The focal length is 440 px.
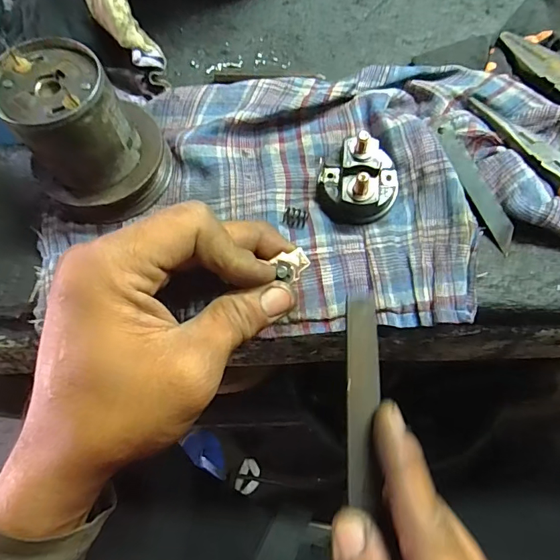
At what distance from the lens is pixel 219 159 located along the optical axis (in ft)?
0.870

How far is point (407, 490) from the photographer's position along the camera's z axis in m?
0.169

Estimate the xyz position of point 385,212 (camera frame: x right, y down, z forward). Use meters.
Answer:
(0.065, -0.042, 0.259)

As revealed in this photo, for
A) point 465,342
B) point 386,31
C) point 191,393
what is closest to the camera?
point 191,393

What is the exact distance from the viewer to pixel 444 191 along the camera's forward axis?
0.824 ft

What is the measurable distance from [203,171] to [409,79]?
0.147 m

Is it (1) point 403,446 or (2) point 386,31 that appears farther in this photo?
(2) point 386,31

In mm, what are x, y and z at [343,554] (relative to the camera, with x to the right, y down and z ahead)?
(27, 111, 182)

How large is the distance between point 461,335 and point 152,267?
18.6 cm

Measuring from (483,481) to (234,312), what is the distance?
605 millimetres

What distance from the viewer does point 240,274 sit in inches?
7.76

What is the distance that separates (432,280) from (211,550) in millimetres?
331

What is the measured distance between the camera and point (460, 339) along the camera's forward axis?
0.875ft

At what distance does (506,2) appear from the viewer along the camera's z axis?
0.305m

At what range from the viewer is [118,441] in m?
0.177

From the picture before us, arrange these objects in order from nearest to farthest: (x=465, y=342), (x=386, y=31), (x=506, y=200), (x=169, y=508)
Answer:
(x=506, y=200), (x=465, y=342), (x=386, y=31), (x=169, y=508)

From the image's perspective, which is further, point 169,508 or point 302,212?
point 169,508

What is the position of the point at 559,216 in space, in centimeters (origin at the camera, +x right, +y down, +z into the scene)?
(15.9, -3.7, 23.4)

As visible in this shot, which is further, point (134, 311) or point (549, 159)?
point (549, 159)

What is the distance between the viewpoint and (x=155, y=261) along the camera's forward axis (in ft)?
0.587

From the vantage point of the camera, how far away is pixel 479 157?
0.252m

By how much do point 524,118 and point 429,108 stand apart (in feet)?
0.196

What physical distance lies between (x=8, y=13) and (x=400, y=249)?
29.6 cm
